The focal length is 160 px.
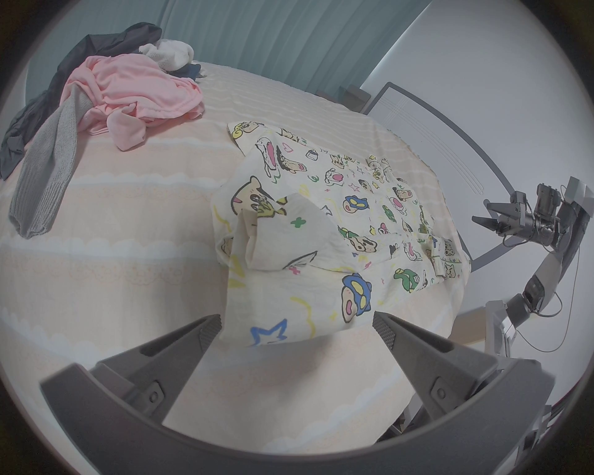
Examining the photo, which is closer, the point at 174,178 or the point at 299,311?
the point at 299,311

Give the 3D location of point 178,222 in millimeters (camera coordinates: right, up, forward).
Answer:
(-99, 13, 115)

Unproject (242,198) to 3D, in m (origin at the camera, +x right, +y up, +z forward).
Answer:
(-0.045, 0.033, 0.126)

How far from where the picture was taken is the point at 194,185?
13.9 centimetres

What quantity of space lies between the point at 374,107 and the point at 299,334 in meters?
1.684

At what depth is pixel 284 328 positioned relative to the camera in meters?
0.072

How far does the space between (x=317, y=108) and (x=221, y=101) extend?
0.548 metres

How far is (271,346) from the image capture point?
100 mm

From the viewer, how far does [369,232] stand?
21.4 centimetres

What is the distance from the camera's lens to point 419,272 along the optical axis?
0.198 meters

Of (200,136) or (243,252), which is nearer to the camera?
(243,252)

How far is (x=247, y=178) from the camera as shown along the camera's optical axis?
0.134 meters

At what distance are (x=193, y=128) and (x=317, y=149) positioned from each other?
224 millimetres

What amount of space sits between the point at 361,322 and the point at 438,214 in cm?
65.9

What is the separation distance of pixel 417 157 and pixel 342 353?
106.7 cm

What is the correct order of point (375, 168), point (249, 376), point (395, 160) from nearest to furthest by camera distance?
point (249, 376), point (375, 168), point (395, 160)

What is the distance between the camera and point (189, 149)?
15.9cm

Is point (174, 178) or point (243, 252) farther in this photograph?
point (174, 178)

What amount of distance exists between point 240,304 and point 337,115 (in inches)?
38.13

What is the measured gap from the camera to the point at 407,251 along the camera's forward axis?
23.4cm

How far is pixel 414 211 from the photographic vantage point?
14.93 inches

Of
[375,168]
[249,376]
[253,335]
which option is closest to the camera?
[253,335]

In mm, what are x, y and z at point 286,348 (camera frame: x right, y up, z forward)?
(-8, -81, 103)
